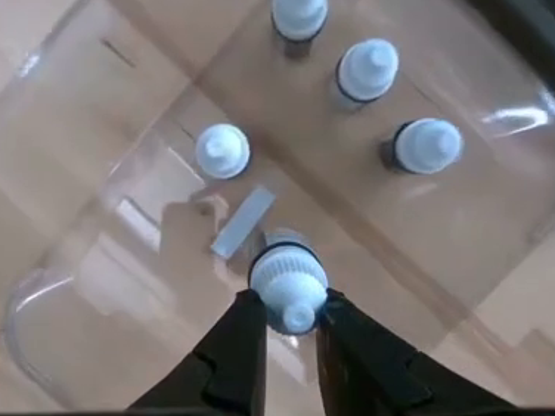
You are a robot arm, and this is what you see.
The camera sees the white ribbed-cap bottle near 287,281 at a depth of 101 millimetres.
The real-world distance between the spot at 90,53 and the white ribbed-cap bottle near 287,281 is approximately 139 millimetres.
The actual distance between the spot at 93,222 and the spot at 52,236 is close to 19 millimetres.
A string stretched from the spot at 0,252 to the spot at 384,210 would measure 160 millimetres.
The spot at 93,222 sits 193 millimetres from the camera.
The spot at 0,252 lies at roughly 194 millimetres from the camera.
